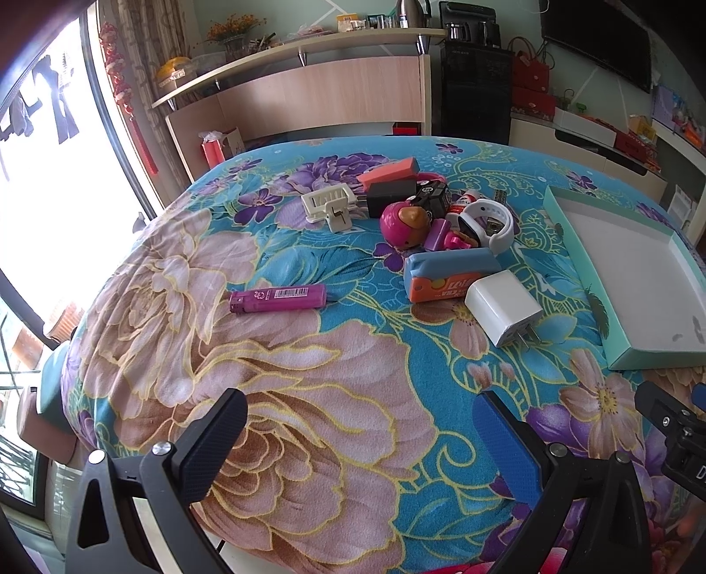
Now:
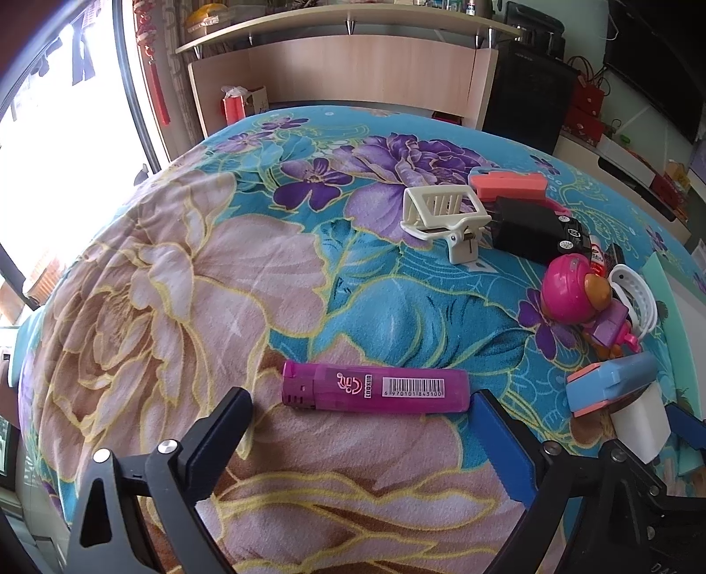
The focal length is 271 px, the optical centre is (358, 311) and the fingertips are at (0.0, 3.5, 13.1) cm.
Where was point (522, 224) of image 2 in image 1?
[379, 195]
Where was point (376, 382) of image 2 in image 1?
[272, 292]
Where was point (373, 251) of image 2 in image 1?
[285, 236]
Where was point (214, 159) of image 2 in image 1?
[196, 201]
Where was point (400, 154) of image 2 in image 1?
[319, 173]
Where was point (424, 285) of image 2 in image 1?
[310, 247]
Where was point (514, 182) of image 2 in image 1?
[387, 170]
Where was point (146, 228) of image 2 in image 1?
[157, 250]
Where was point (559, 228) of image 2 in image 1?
[414, 190]
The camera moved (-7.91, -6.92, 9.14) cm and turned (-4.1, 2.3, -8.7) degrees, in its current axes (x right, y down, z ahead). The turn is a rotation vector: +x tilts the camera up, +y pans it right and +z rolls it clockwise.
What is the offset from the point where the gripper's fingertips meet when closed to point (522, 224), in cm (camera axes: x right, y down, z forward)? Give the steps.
In image 1: (379, 195)
Lens distortion: too large to triangulate
Estimated depth ≈ 15.1 cm
Right of the camera ≈ 11.0 cm
Down from the camera ≈ -5.8 cm
Offset = (right, down, depth) - fingertips = (11.0, -5.8, 15.1) - (0.0, 3.5, 13.1) = (11.0, -9.3, 2.0) cm
Between the fingers? no
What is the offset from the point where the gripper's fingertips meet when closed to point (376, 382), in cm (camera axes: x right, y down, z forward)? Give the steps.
In image 1: (272, 292)
Lens distortion: small
Corrected for the turn = (272, 292) rotated by (4.1, -2.3, 8.7) degrees = (264, 258)
Disparity in y = 258 - 382 = -124 px
Pixels from centre = 258 - 311 = -53 px
Depth = (focal length × move down - pixels from centre × move ahead) / disparity = (271 × (-6.92) - (-53) × 9.14) / (-124) = (-1875.32 - (-484.42)) / (-124) = -1390.9 / (-124) = 11.2 cm
Right of the camera = (x - centre x) × depth / focal length = (376 - 358) × 11.2 / 271 = 0.7 cm
Down from the camera = (y - centre y) × depth / focal length = (382 - 311) × 11.2 / 271 = 2.9 cm
Offset = (right, down, depth) - fingertips = (0.7, 2.9, 11.2) - (0.0, 3.5, 13.1) = (0.7, -0.6, -1.9) cm
Between the fingers? yes
